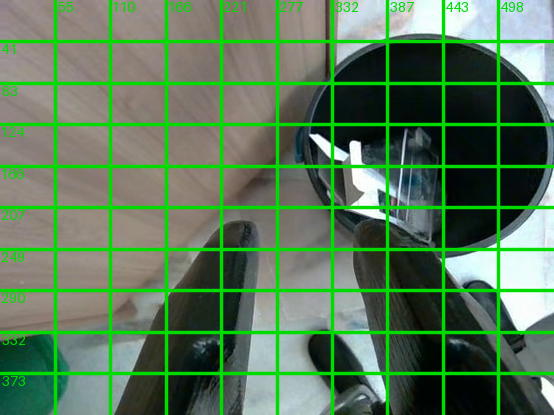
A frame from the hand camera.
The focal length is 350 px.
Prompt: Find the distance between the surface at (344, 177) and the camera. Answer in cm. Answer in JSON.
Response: {"estimate_cm": 39.7}

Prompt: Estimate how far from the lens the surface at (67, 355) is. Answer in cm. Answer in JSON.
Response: {"estimate_cm": 71.8}

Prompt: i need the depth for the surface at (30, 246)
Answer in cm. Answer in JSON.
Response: {"estimate_cm": 32.4}

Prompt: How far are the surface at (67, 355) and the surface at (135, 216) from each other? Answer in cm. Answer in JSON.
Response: {"estimate_cm": 48.9}

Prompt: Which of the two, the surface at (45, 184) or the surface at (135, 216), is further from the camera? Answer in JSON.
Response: {"estimate": "surface at (135, 216)"}

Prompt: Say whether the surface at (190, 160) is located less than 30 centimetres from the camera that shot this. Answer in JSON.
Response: {"estimate": false}

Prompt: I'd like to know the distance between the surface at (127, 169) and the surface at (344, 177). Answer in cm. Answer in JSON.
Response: {"estimate_cm": 22.8}

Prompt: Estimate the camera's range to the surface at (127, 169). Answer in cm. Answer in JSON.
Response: {"estimate_cm": 34.7}

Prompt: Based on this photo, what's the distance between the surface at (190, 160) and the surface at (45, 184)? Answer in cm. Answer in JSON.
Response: {"estimate_cm": 16.9}

